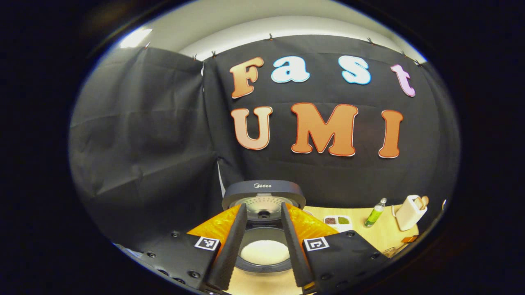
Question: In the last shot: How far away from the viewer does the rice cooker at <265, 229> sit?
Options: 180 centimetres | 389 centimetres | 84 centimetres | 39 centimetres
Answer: 39 centimetres

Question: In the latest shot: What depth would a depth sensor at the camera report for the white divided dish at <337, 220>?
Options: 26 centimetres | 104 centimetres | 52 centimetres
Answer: 52 centimetres

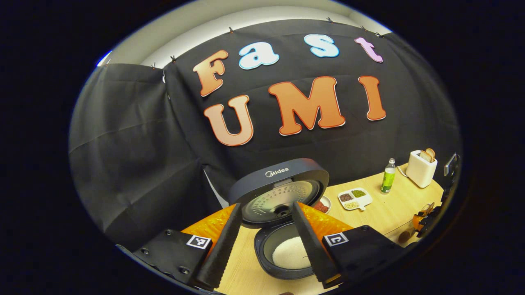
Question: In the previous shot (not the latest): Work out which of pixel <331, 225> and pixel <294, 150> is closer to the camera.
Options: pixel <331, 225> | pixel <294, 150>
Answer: pixel <331, 225>

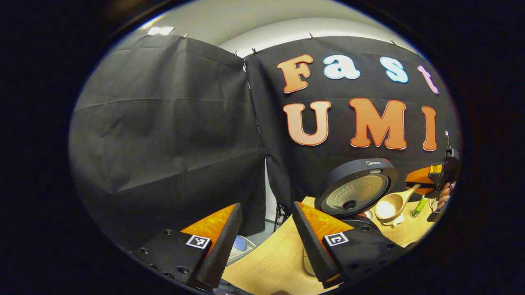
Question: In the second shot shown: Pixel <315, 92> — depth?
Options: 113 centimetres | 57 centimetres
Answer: 57 centimetres

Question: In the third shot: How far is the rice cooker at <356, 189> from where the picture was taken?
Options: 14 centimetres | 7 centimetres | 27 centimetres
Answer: 27 centimetres

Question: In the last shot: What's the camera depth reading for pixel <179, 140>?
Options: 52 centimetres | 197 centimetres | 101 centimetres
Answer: 52 centimetres

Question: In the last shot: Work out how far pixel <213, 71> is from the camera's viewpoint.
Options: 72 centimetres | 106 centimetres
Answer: 72 centimetres

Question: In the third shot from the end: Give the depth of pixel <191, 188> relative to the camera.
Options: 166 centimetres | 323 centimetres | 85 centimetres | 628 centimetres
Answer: 85 centimetres

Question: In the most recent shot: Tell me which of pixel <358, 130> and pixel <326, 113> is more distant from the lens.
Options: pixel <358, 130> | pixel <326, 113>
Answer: pixel <326, 113>

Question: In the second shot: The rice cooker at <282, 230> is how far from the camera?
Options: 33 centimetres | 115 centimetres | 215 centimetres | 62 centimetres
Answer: 33 centimetres

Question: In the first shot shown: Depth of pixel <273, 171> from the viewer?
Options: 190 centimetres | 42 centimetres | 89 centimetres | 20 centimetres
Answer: 89 centimetres

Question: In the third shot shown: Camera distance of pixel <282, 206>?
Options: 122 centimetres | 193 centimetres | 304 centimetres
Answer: 122 centimetres

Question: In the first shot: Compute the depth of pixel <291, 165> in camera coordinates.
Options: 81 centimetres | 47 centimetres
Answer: 81 centimetres

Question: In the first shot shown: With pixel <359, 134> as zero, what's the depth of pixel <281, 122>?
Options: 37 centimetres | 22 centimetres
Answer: 22 centimetres

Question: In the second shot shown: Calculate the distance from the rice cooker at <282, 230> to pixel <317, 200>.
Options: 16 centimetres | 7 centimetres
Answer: 16 centimetres

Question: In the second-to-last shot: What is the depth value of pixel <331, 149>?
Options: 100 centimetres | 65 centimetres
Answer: 65 centimetres

